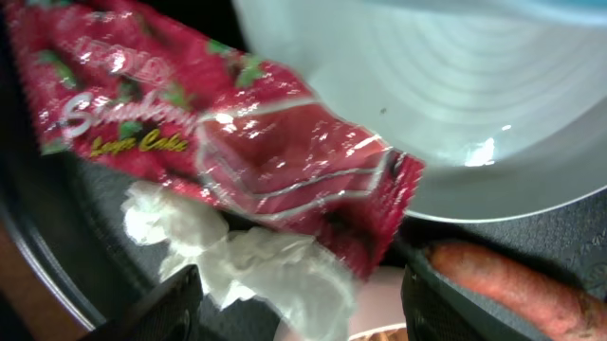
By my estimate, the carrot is 145 mm from the camera.
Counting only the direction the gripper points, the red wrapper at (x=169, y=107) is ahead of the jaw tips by 26 mm.
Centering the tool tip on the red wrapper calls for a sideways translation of 42 mm left.
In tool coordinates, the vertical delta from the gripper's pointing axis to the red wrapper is 47 mm up.
